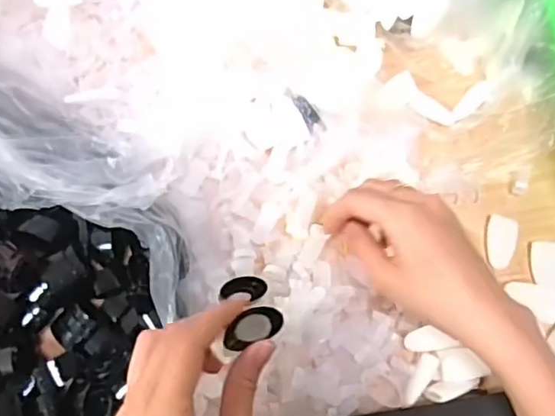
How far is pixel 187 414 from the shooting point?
28.4 centimetres

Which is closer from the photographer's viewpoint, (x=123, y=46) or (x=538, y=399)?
(x=538, y=399)

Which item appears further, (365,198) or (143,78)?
(143,78)

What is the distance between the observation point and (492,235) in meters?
0.464

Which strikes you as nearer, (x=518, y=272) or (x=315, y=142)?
(x=518, y=272)

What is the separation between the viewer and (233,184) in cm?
48.0

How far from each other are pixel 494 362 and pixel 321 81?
0.293 m

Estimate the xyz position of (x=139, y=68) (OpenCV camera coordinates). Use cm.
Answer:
(-12.3, -12.6, 52.2)

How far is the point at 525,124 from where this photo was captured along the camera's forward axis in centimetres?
45.2

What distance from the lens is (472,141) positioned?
492 mm

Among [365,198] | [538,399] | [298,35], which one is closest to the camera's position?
[538,399]

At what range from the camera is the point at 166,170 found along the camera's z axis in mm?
436

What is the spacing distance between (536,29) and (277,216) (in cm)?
26.9

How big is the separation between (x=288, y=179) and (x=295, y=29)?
0.155 meters

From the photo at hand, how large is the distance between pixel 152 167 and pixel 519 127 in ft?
0.968

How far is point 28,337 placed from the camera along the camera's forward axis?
416 millimetres

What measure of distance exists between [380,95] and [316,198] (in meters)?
0.120

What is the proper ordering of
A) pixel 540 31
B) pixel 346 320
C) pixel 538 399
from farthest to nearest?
1. pixel 540 31
2. pixel 346 320
3. pixel 538 399

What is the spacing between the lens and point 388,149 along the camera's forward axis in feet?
1.640

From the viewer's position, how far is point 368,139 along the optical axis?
502 mm

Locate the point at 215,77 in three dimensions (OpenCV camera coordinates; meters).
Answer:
(-0.055, -0.119, 0.523)

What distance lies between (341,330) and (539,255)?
6.89 inches

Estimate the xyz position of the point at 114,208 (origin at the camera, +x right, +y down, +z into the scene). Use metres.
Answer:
(-0.113, 0.000, 0.410)
